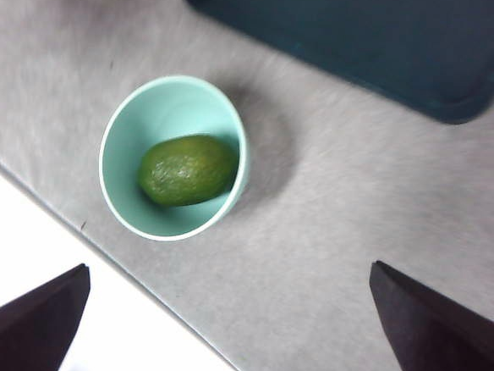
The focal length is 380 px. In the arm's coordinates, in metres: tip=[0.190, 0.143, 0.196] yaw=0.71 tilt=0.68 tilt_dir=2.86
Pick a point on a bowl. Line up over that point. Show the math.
Bowl: pixel (141, 122)
Going straight down, the gripper lands at: (325, 265)
Offset right in the picture ≈ -0.141 m
Offset up in the picture ≈ 0.113 m
Picture right, in the arm's axes = (cos(yaw), sin(yaw)) = (cos(0.71), sin(0.71)) = (0.758, 0.652)
Picture up, in the arm's axes = (-sin(yaw), cos(yaw)) = (-0.652, 0.758)
Move = offset right × picture right + offset up × picture up = -0.141 × (0.758, 0.652) + 0.113 × (-0.652, 0.758) = (-0.181, -0.006) m
Target = tip + move = (0.190, 0.143) + (-0.181, -0.006) = (0.009, 0.137) m
Distance to move = √((-0.181)² + (-0.006)²) = 0.181 m
Lined up before the move (within 0.02 m)? 0.181 ≥ 0.02, so no
